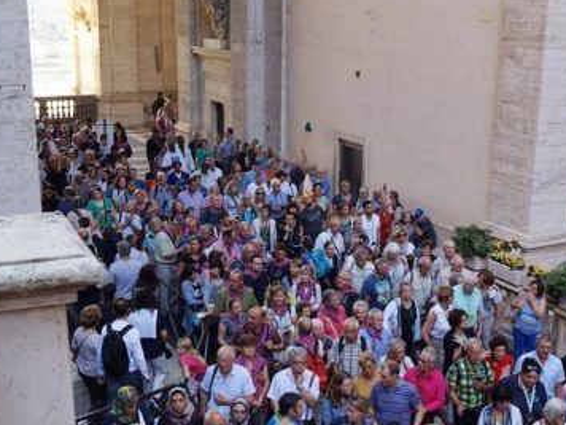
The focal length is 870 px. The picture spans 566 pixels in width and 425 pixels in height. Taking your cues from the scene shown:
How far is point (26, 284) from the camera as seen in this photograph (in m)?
2.95

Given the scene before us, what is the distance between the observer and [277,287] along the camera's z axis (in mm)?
9264

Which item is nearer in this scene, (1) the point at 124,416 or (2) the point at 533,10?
(1) the point at 124,416

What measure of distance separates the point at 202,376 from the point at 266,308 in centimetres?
149

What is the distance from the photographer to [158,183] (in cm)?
1473

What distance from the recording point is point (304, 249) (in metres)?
12.5

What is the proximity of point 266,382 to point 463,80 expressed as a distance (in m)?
8.20

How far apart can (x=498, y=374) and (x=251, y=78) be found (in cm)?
1347

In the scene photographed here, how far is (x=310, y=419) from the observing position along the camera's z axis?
783cm

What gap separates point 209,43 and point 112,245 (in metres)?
12.3

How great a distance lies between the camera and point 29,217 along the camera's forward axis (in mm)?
3598

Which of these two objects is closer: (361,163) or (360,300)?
(360,300)

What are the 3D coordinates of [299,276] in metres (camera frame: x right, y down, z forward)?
(0.19, 0.73, 9.99)

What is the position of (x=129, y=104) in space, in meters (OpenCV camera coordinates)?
(-4.97, -3.50, 28.84)

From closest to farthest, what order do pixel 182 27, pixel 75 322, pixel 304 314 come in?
pixel 304 314 → pixel 75 322 → pixel 182 27

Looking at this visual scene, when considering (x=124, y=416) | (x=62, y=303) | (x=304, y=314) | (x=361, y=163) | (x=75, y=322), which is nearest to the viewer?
(x=62, y=303)

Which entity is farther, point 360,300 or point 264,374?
point 360,300

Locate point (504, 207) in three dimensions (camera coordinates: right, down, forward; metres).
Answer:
(3.50, -0.08, 13.62)

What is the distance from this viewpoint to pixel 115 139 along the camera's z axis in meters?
20.1

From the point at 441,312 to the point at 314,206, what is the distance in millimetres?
4943

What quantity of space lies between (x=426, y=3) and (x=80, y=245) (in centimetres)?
1306

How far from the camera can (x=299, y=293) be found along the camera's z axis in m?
9.92

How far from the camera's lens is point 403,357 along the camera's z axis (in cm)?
777
